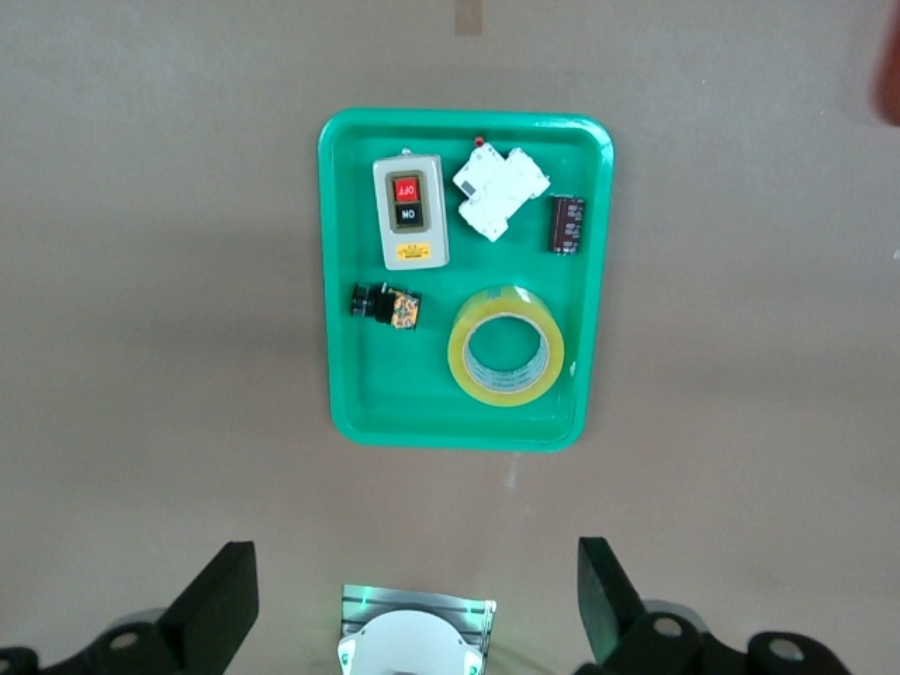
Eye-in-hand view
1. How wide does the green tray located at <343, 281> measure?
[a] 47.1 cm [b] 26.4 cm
b
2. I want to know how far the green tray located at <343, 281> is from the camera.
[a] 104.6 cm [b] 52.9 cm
b
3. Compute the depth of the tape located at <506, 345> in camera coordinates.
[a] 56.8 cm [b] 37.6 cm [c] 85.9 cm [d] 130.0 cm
a
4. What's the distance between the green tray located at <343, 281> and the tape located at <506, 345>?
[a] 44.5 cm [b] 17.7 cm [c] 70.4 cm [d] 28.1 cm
b
